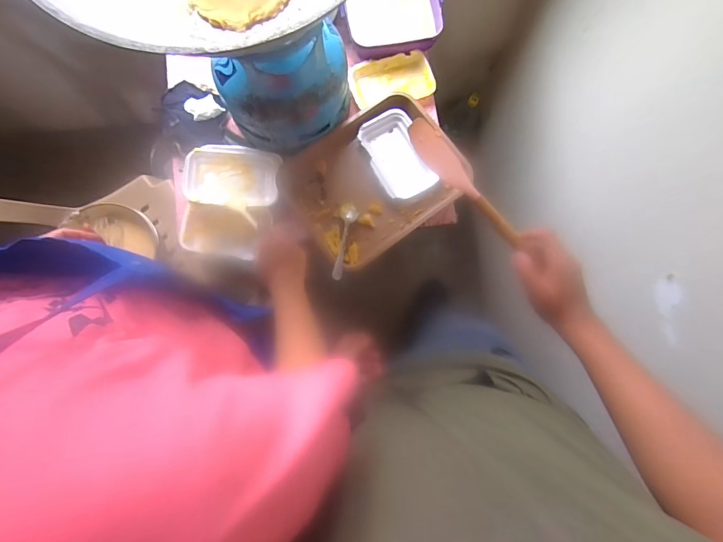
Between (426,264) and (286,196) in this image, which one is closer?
(286,196)

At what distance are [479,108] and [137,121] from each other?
1.566m

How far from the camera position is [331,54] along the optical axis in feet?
2.490

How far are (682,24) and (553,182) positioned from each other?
418mm

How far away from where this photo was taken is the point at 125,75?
1714 mm

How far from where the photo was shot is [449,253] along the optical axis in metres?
1.517

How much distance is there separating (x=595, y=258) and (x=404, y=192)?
48.7 cm

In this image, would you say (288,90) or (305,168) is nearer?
(288,90)

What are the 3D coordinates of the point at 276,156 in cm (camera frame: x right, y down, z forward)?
(-18.9, -25.3, 85.5)

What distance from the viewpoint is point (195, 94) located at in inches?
36.95

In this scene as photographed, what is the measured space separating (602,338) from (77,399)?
51.5cm

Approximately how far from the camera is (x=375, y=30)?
1.009 m

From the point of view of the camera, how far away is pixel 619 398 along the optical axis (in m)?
0.441

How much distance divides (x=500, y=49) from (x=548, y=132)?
425 mm

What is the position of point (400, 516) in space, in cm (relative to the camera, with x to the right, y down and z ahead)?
(2.5, 16.1, 25.4)

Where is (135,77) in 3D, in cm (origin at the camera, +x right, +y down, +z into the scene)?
(-101.3, -86.8, 172.9)

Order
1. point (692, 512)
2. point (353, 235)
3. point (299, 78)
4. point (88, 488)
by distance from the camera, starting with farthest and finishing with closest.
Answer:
point (353, 235), point (299, 78), point (692, 512), point (88, 488)

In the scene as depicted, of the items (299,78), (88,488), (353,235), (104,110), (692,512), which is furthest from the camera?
(104,110)

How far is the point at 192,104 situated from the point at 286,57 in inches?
14.99

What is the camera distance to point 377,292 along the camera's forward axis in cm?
151.8

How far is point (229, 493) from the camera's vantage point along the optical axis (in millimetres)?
155

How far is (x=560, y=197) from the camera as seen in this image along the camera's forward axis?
1.022 meters

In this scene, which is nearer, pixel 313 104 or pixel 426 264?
pixel 313 104
